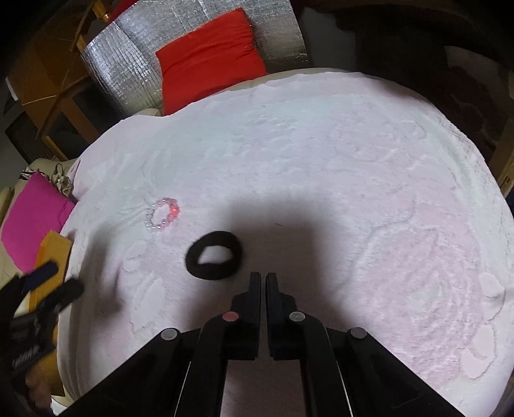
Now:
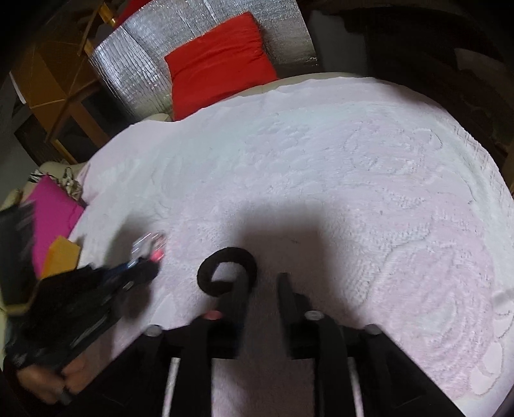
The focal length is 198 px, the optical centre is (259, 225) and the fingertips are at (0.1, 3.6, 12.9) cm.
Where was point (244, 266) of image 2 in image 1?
[230, 249]
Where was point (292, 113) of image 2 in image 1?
[280, 105]
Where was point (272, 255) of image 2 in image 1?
[258, 239]
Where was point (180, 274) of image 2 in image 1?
[168, 258]
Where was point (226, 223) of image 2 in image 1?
[213, 209]
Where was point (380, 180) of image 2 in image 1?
[363, 166]
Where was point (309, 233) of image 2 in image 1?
[293, 217]
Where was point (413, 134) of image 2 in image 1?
[398, 125]
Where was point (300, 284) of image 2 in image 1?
[285, 267]
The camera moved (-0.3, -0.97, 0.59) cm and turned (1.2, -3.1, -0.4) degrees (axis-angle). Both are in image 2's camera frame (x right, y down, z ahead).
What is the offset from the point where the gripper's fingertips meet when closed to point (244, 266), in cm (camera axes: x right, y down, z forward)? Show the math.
In image 1: (230, 249)
Lens distortion: too large to triangulate
Depth by eye ≈ 14.7 cm
Right of the camera = (x − centre x) × depth ÷ focal length = (244 − 259) × 14.7 ÷ 198 = -1.1 cm
Down from the camera = (y − centre y) × depth ÷ focal length = (266 − 225) × 14.7 ÷ 198 = 3.0 cm
From the fingertips = (right, down, depth) − fingertips = (-1.1, 3.0, 14.7) − (0.1, 3.6, 12.9) = (-1.2, -0.6, 1.8) cm
Would closing now pinch that exact spot? no
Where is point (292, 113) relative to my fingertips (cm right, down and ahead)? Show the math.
In image 1: (280, 105)
Lens distortion: too large to triangulate
Depth by eye ≈ 24.8 cm
Right of the camera ≈ 4.7 cm
Down from the camera ≈ -16.2 cm
From the fingertips = (right, down, depth) − fingertips = (4.7, -16.2, 24.8) − (0.1, 3.6, 12.9) = (4.6, -19.8, 11.9) cm
Would closing now pinch that exact spot? no
